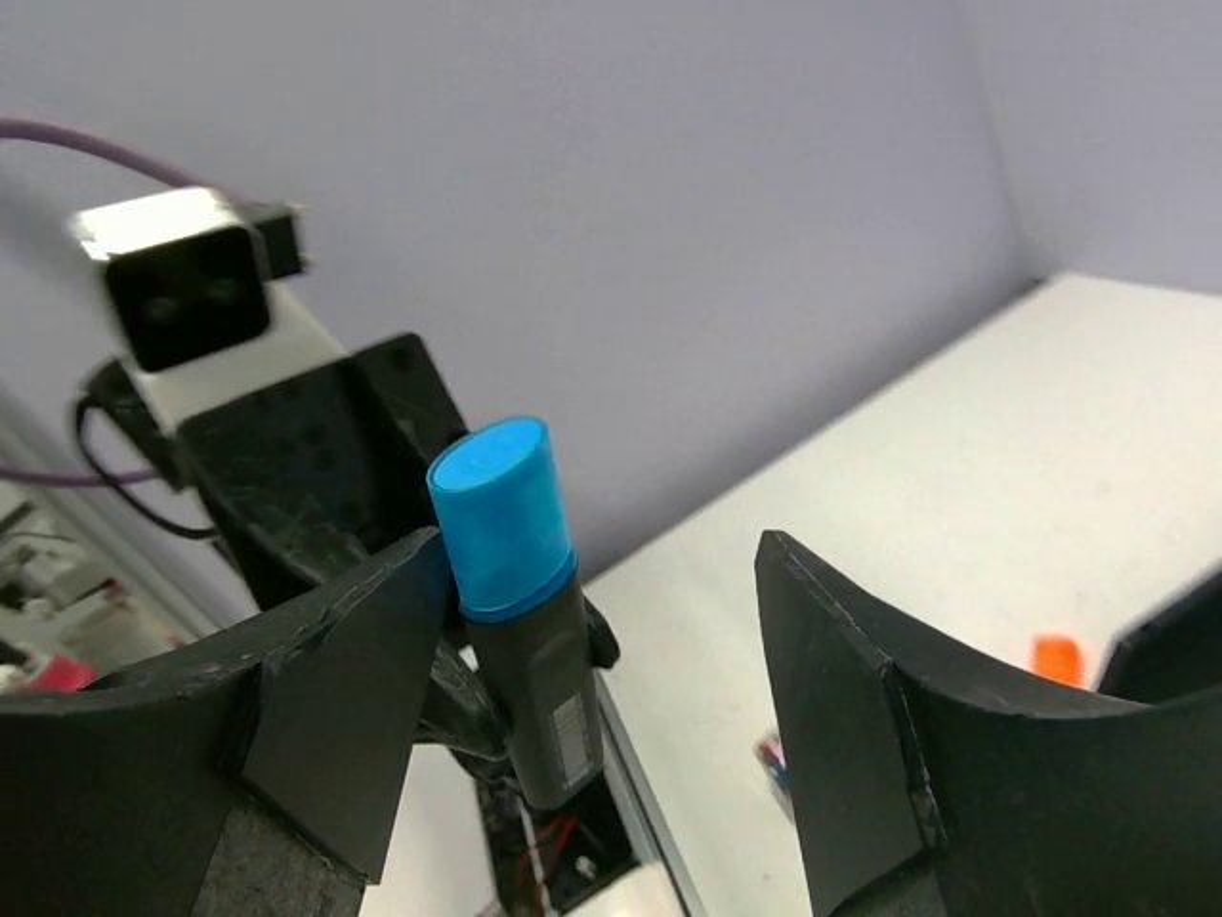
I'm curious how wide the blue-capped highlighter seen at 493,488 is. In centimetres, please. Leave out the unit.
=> 2.4
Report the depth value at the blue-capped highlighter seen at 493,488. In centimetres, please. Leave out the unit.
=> 12.9
